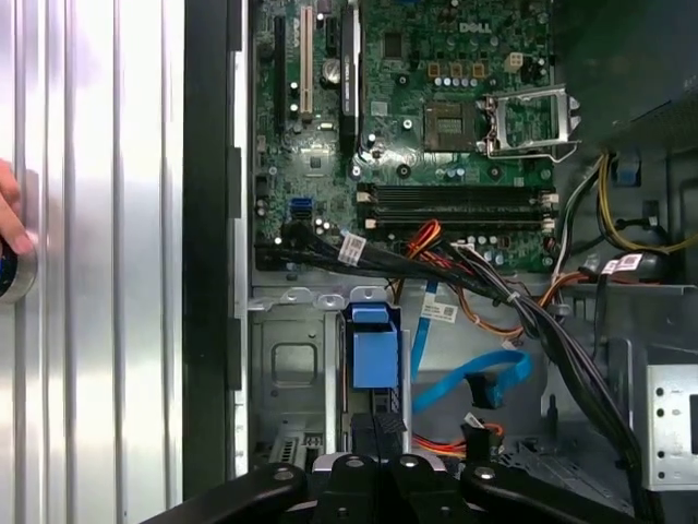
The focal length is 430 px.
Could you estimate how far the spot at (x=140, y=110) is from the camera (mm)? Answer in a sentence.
The spot at (x=140, y=110) is at a depth of 359 millimetres.
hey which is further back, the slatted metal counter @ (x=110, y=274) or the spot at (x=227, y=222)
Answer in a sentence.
Given the slatted metal counter @ (x=110, y=274) and the spot at (x=227, y=222), the farther one from the lens is the slatted metal counter @ (x=110, y=274).
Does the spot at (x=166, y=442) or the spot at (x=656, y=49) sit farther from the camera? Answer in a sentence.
Between the spot at (x=166, y=442) and the spot at (x=656, y=49), the greater distance from the camera belongs to the spot at (x=166, y=442).
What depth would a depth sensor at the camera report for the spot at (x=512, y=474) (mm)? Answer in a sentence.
The camera's distance to the spot at (x=512, y=474) comes out to 108 millimetres.
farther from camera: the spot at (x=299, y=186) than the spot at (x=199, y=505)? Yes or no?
Yes
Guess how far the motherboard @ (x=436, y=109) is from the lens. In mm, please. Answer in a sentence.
From where the picture was taken, the motherboard @ (x=436, y=109) is about 351 millimetres away.
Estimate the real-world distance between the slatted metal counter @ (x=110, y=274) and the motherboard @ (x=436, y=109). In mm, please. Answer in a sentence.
The slatted metal counter @ (x=110, y=274) and the motherboard @ (x=436, y=109) are 300 millimetres apart.
